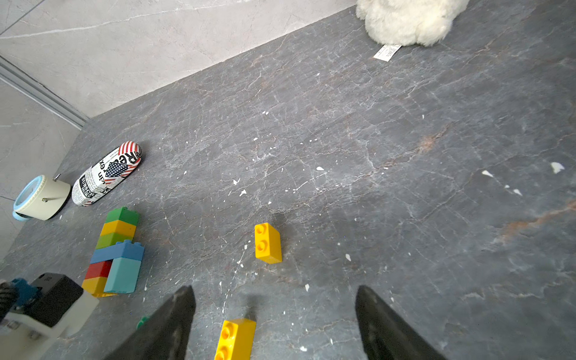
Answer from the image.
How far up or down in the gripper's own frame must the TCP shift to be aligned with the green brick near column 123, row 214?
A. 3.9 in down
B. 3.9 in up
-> A
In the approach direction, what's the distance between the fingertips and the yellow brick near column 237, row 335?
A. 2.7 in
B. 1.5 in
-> B
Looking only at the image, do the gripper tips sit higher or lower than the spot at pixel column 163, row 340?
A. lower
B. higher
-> B
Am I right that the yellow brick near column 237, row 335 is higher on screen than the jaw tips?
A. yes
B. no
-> B
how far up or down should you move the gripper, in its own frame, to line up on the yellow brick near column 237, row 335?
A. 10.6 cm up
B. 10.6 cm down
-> B
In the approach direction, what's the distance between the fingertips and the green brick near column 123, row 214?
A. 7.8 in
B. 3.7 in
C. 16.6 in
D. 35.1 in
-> A
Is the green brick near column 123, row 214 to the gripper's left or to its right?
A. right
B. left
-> B
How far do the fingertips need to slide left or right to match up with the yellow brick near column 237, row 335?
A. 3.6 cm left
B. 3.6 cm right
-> A
